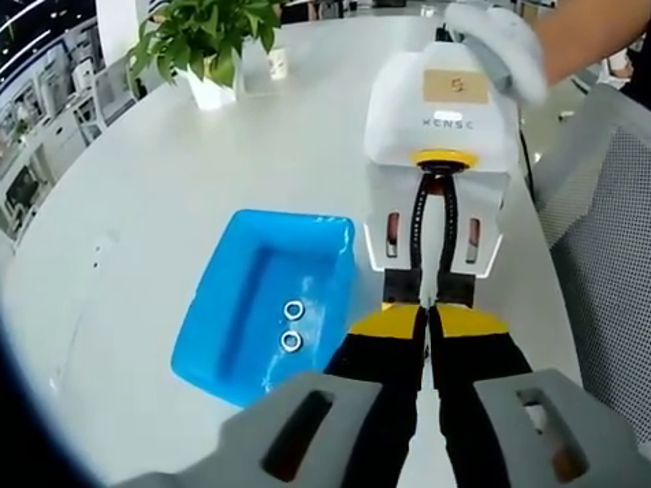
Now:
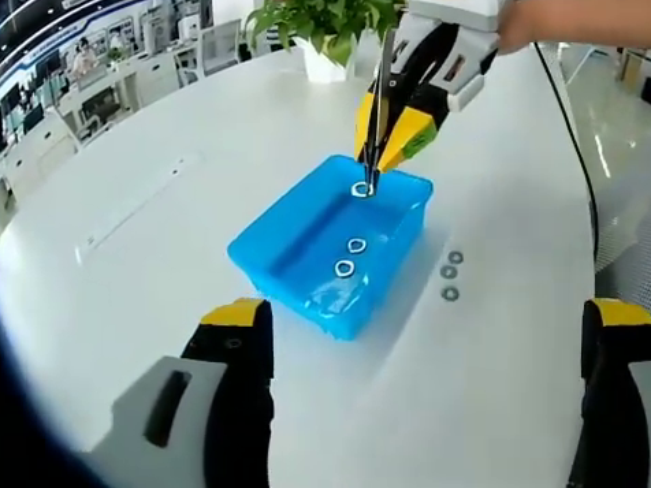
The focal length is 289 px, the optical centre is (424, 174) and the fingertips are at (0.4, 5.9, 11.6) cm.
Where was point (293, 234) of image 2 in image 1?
[226, 319]
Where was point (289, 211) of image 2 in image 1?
[210, 296]
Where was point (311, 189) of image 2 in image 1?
[226, 260]
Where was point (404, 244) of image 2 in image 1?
[340, 299]
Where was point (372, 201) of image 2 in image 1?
[294, 250]
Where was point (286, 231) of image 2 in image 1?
[218, 320]
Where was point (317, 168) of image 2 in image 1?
[226, 231]
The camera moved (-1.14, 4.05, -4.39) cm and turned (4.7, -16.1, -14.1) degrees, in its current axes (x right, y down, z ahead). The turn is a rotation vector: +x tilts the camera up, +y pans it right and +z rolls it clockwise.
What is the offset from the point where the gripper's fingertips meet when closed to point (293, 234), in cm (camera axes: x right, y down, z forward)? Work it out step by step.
Same point in image 1: (226, 319)
Lens distortion: too large to triangulate
Depth ≈ 26.2 cm
Right of the camera ≈ -13.0 cm
Down from the camera ≈ 6.0 cm
Offset = (right, down, depth) - fingertips = (-13.0, 6.0, 26.2) - (0.4, 5.9, 11.6) = (-13.4, 0.1, 14.6) cm
Between the fingers? no
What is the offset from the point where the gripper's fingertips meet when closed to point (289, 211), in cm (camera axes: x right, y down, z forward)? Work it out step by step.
Same point in image 1: (210, 296)
Lens distortion: too large to triangulate
Depth ≈ 25.3 cm
Right of the camera ≈ -12.9 cm
Down from the camera ≈ 3.5 cm
Offset = (right, down, depth) - fingertips = (-12.9, 3.5, 25.3) - (0.4, 5.9, 11.6) = (-13.3, -2.4, 13.7) cm
Between the fingers? no
